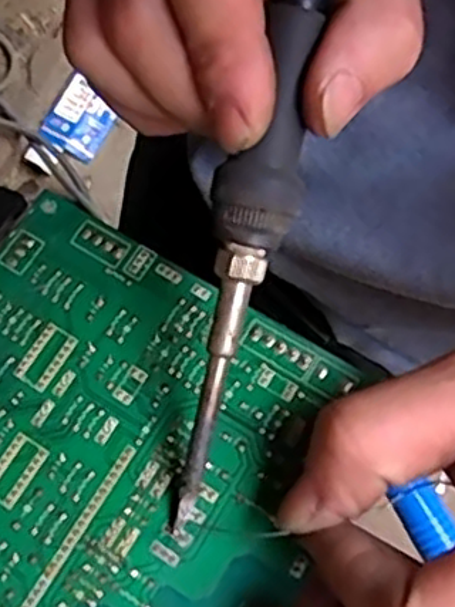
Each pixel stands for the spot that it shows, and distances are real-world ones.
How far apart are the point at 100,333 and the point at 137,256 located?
0.085 feet

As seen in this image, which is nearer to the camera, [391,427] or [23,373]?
[391,427]

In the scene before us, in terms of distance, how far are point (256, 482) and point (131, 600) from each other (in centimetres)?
4.3

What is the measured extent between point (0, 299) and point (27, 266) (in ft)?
0.04

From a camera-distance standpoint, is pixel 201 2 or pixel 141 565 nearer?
pixel 201 2

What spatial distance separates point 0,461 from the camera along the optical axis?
8.74 inches

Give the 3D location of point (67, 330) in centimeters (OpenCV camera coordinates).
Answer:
(-4.6, 0.8, 23.6)

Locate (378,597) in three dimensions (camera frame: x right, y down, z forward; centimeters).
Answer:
(3.0, 5.9, 17.3)

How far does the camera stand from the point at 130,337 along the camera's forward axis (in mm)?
236

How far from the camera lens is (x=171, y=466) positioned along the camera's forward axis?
8.76 inches

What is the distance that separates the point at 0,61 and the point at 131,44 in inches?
40.78

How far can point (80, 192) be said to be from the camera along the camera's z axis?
3.958 feet

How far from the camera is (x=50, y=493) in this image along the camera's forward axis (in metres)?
0.22

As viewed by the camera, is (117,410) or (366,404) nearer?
(366,404)

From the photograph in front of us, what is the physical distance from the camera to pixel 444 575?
167 millimetres

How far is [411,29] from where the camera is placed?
0.20 meters

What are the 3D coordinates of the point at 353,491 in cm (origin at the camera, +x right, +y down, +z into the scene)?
(2.8, 4.3, 19.5)

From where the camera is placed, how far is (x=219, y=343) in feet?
0.68

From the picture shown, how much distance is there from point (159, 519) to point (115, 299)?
63 millimetres

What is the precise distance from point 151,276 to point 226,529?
0.07m

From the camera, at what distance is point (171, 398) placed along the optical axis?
0.752 feet
